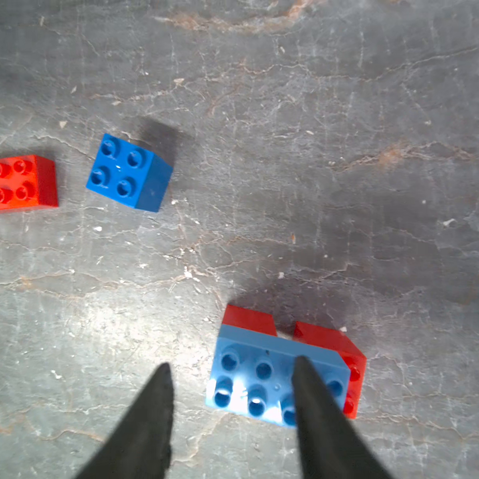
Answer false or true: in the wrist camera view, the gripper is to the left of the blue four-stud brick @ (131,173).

false

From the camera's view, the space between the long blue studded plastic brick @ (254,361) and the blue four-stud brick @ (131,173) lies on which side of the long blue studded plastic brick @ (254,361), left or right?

left

